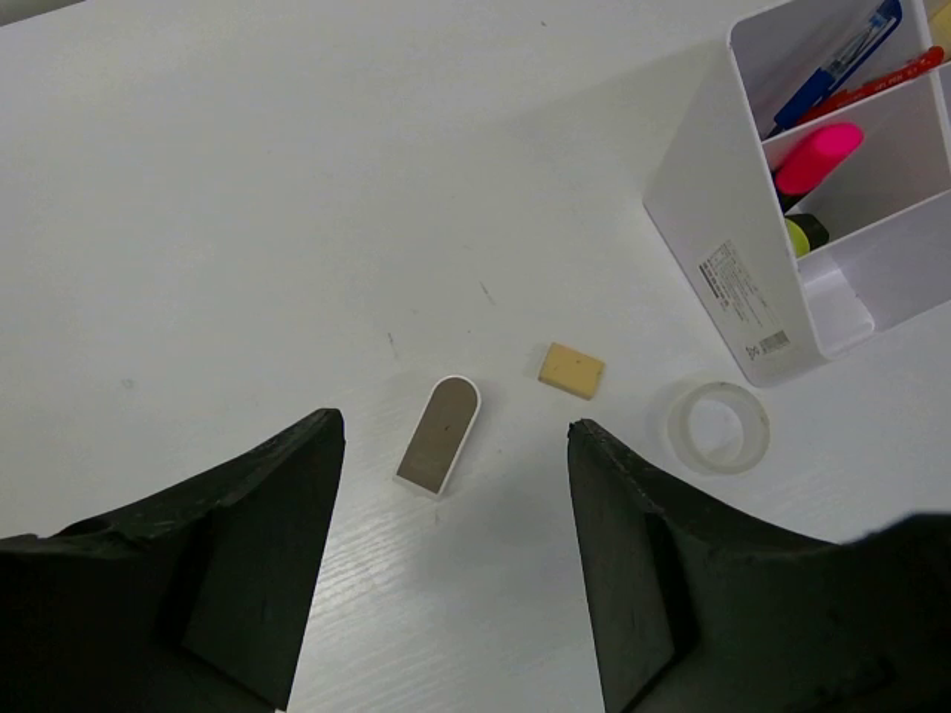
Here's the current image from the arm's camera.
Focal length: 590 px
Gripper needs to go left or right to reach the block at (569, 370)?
right

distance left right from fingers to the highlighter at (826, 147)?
right: 6.5 in

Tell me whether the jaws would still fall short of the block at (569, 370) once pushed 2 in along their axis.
yes

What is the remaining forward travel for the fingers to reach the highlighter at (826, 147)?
6.4 in

